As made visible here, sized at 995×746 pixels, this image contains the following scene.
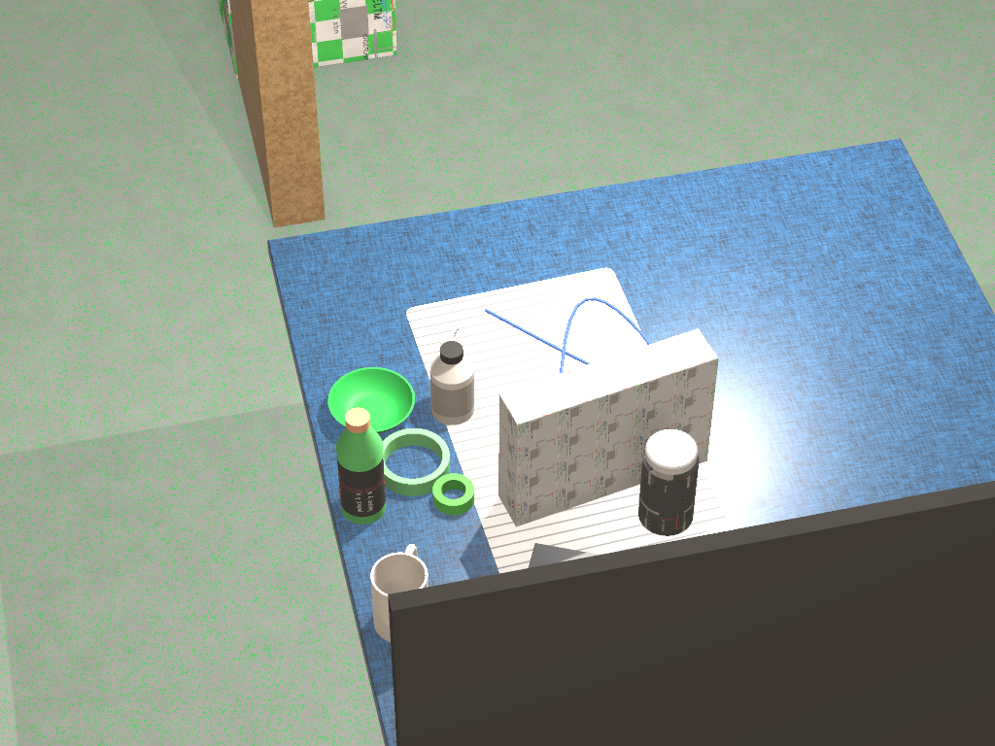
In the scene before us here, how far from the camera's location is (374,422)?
2.91 m

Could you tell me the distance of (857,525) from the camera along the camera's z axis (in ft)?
7.21

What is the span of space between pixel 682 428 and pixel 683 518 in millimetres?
115

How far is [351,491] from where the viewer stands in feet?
9.06

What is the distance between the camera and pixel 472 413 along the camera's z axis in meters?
2.92

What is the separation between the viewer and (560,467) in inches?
108.30

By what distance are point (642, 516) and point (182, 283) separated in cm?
176.2

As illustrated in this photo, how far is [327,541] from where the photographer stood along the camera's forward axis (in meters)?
3.89

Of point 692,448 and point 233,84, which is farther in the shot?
point 233,84

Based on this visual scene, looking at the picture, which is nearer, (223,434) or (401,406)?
(401,406)

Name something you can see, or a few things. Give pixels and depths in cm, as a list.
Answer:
- box (600, 424): 272.4 cm
- bowl (373, 395): 294.5 cm

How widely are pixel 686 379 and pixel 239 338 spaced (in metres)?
1.66

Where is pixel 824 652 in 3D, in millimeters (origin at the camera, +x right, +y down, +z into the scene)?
(346, 296, 2354)

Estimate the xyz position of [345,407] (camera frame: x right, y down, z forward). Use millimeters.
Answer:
(-200, 45, 2928)

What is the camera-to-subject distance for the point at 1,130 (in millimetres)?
4615

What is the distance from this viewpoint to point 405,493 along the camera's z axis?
2.83m

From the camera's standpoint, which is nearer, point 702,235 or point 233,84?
point 702,235

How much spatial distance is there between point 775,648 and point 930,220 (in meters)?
1.04
